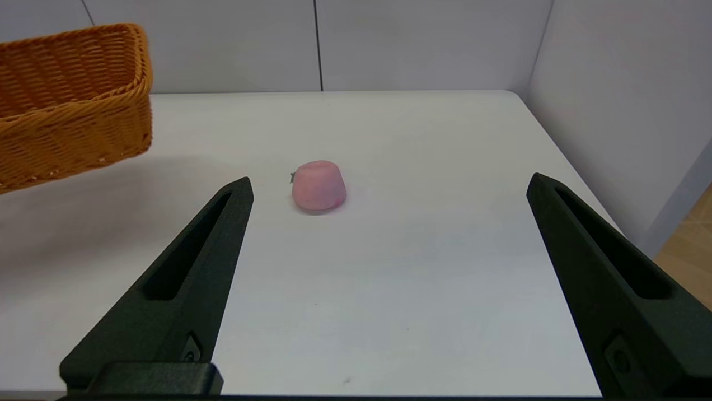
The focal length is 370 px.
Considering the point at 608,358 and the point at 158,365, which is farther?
the point at 608,358

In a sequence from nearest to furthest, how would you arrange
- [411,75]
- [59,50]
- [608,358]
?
[608,358] → [59,50] → [411,75]

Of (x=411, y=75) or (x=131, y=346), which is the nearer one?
(x=131, y=346)

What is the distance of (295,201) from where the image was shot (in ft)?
1.46

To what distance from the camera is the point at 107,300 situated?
1.103 ft

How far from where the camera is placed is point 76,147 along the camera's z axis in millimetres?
327

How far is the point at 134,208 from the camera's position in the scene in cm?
44.0

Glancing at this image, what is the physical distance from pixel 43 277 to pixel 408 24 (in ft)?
2.14

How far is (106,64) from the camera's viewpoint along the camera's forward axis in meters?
0.44

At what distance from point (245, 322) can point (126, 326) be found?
275 millimetres

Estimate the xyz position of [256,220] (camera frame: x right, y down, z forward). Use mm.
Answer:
(-120, 24, 428)

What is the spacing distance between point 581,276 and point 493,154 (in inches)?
18.78

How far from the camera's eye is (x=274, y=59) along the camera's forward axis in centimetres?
66.7

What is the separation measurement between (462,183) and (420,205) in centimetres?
7.7

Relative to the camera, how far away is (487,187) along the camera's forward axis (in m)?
0.48

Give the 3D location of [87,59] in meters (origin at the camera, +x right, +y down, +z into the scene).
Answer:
(-0.352, -0.187, 0.431)

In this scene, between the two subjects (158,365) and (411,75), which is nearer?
(158,365)

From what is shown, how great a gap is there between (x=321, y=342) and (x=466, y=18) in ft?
1.93

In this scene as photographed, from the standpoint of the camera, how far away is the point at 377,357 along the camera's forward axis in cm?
30.4

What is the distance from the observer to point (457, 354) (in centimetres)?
30.8

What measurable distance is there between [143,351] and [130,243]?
400 millimetres

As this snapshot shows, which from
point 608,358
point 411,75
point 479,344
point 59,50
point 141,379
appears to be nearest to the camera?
point 141,379

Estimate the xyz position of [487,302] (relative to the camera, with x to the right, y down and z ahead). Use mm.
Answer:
(126, 97, 349)
